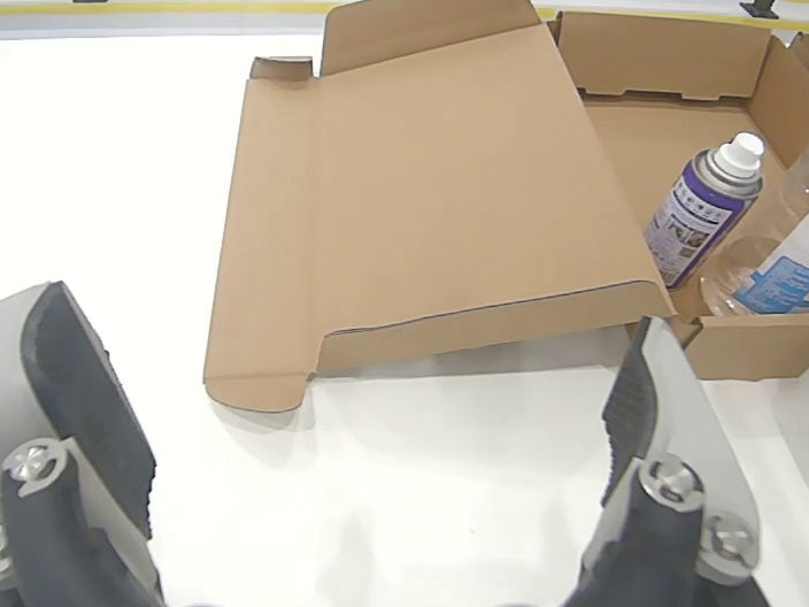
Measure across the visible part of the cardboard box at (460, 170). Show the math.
Real size ≈ 26.7 cm
Opposite edges: (225, 230), (595, 137)
Size in the image = sqrt((595 - 225)^2 + (230 - 137)^2) = 382 px
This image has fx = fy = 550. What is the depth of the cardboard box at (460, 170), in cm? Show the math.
Distance = focal length * real size / size in the image = 550 * 26.7 / 382 = 38.4 cm
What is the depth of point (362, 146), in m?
0.431
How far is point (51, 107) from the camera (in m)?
0.475
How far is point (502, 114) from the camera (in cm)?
41.3
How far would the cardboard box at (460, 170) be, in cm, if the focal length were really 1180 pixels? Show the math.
Distance = focal length * real size / size in the image = 1180 * 26.7 / 382 = 82.5 cm
